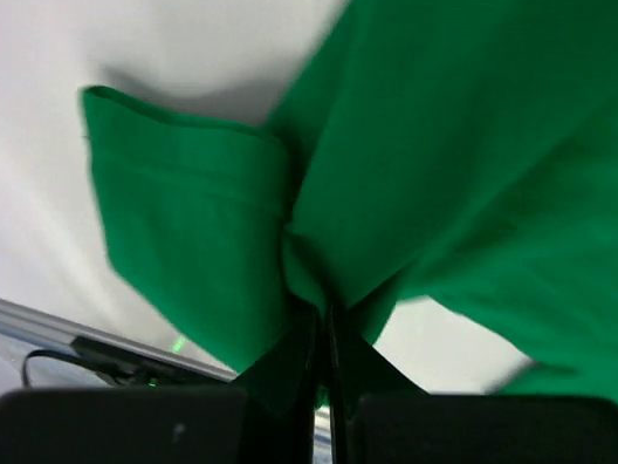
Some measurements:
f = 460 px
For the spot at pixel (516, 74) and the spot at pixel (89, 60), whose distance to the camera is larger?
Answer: The spot at pixel (89, 60)
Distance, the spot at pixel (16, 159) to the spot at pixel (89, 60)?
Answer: 11.3 cm
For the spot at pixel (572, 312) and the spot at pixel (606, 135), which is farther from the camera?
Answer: The spot at pixel (572, 312)
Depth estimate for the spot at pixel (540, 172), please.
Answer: 13.3 cm
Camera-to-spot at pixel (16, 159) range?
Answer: 26.3 cm
